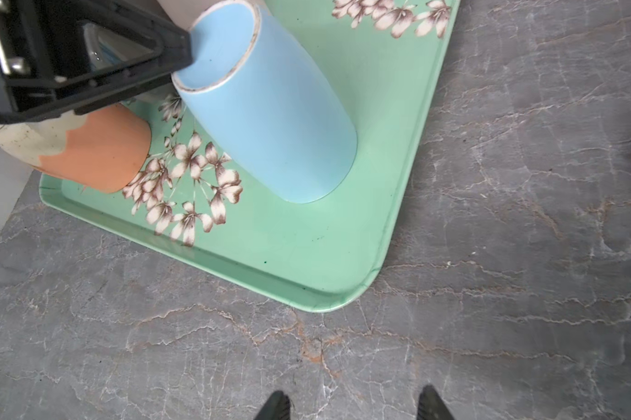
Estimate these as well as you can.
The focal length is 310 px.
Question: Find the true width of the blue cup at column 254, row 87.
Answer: Approx. 75 mm

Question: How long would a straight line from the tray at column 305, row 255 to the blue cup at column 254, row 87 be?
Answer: Approx. 109 mm

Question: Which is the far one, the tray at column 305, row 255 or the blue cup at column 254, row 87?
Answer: The tray

